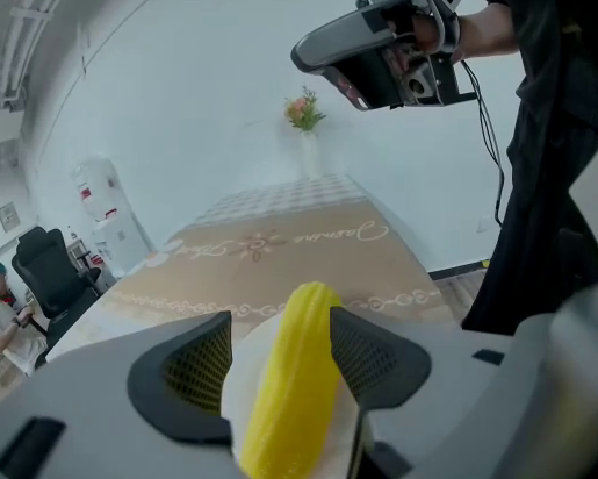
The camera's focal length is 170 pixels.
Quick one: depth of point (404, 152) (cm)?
About 67.9 cm.
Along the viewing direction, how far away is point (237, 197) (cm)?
About 76.7 cm.
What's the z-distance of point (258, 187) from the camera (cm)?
About 83.5 cm.
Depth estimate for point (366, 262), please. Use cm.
About 24.5 cm.
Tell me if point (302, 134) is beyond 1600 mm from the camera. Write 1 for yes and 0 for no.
0
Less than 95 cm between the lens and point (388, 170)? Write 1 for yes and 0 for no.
1
